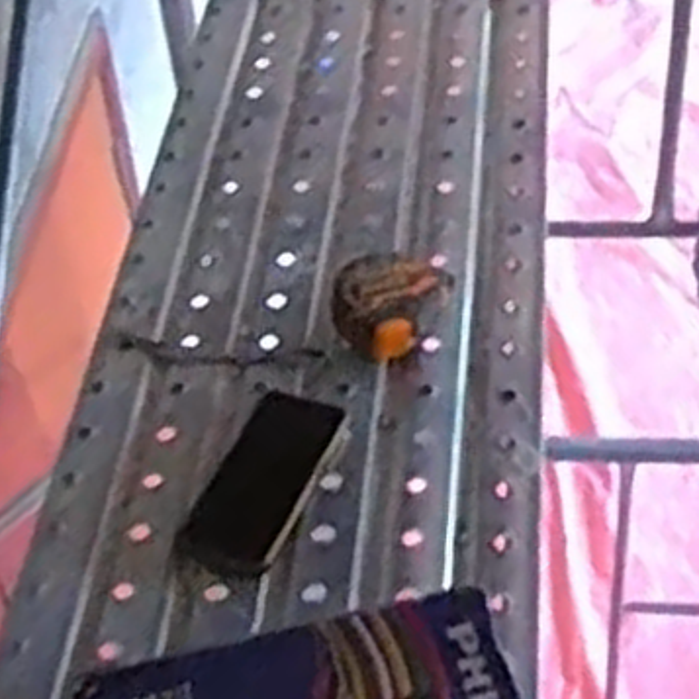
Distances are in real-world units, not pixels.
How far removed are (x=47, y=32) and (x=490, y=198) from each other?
3.044 ft

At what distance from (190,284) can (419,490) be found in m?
0.308

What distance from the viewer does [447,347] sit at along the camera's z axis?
121.3 cm

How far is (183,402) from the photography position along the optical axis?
47.25 inches

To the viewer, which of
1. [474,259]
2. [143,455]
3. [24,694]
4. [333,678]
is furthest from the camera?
[474,259]

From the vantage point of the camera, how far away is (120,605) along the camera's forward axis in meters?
1.060

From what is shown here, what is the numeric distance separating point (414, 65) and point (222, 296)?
357 mm

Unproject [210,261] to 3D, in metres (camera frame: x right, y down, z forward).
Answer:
(-0.125, -0.080, 1.327)

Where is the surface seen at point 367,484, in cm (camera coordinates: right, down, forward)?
(1.4, 10.4, 112.6)

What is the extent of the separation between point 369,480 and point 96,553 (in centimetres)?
21.1

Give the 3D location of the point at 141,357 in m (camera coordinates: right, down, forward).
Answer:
(-0.174, 0.006, 1.238)

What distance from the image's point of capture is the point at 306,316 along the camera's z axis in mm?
1258

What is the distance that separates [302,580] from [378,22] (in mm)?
709

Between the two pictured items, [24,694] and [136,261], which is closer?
[24,694]

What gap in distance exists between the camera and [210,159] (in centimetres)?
142.4

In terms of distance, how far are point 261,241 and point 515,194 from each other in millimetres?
244

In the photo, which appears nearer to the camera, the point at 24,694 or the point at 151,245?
the point at 24,694

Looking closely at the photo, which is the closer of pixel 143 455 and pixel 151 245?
pixel 143 455

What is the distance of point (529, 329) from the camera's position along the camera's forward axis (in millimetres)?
1236

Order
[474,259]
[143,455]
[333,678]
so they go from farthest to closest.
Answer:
[474,259], [143,455], [333,678]

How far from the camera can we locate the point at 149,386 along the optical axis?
121.5cm

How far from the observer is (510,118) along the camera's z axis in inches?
55.68

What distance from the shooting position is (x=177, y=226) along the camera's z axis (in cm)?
136.4
